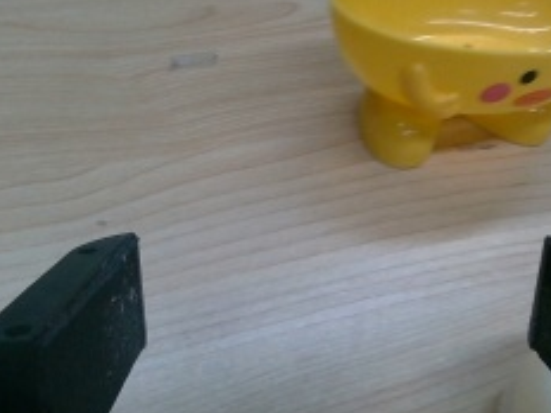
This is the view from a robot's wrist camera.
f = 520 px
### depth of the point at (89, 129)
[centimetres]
about 19.6 centimetres

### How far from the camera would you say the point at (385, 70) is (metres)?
about 0.170 metres

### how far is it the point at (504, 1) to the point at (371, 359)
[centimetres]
about 16.3 centimetres

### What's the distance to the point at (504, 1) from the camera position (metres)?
about 0.218 metres

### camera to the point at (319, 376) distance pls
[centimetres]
about 14.5 centimetres

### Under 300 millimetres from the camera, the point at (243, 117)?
yes

